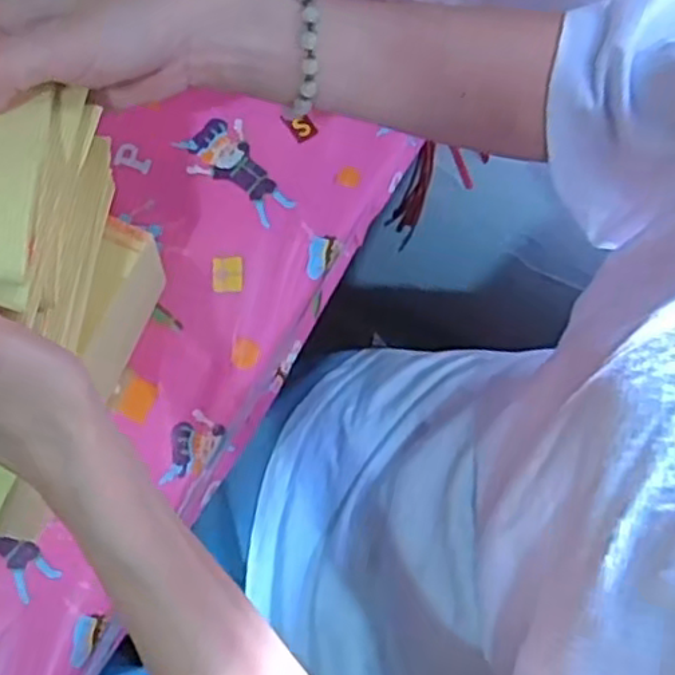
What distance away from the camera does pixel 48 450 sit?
27.5 cm

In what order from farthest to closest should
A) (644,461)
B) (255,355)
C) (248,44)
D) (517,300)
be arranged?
(517,300)
(255,355)
(248,44)
(644,461)

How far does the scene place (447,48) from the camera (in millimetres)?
375

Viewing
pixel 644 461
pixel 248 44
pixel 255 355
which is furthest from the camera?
pixel 255 355

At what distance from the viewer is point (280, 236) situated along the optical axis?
479mm

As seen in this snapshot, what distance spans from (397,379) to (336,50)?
294 mm

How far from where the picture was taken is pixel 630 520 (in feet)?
0.891

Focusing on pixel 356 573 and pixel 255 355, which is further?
pixel 356 573

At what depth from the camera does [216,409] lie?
455 mm

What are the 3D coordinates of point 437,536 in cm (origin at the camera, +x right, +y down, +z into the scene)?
(5.5, 11.5, 50.0)

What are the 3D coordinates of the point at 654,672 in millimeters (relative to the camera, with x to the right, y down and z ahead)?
(83, 90, 245)

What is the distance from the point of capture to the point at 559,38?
39.4 cm

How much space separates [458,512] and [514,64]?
9.96 inches

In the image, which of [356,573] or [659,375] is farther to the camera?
[356,573]

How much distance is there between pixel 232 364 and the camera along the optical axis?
461 millimetres

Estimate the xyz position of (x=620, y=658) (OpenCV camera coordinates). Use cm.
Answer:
(7.8, 9.1, 25.5)

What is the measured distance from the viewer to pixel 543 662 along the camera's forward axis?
0.962 ft

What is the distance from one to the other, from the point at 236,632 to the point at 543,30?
0.303 meters

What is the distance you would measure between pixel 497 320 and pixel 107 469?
2.237 ft

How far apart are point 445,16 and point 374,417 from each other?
29.4 cm

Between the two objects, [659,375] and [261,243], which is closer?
[659,375]

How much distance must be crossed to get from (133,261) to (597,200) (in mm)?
244

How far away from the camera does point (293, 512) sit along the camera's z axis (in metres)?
0.579
